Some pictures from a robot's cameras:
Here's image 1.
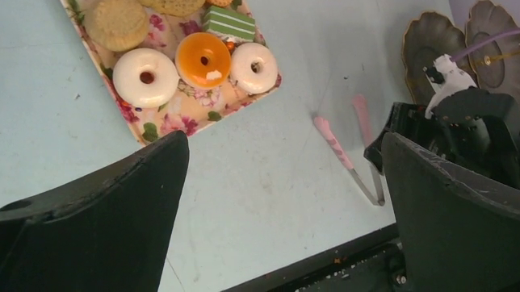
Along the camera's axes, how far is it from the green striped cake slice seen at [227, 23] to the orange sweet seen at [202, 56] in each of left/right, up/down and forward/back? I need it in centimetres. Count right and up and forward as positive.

(-2.7, -4.5, -2.6)

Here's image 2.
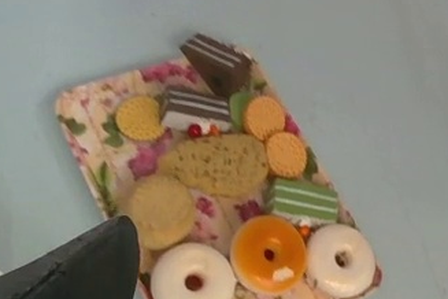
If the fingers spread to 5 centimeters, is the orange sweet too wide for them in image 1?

yes

